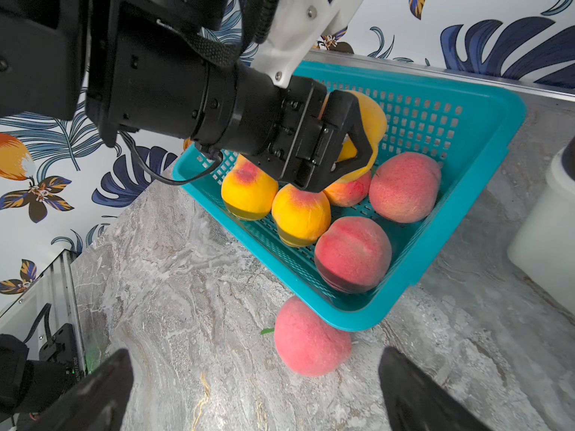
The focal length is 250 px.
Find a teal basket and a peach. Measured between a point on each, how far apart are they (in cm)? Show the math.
Teal basket: pixel (452, 120), depth: about 27.4 cm
Peach: pixel (407, 178), depth: about 26.4 cm
Difference in the image plane: about 8.2 cm
Depth difference = 27.4 - 26.4 = 1.0 cm
Distance = sqrt(difference in the image plane^2 + depth difference^2) = sqrt(8.2^2 + 1.0^2) = 8.3 cm
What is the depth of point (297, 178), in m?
0.203
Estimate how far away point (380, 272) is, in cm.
25.1
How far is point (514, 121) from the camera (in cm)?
21.8
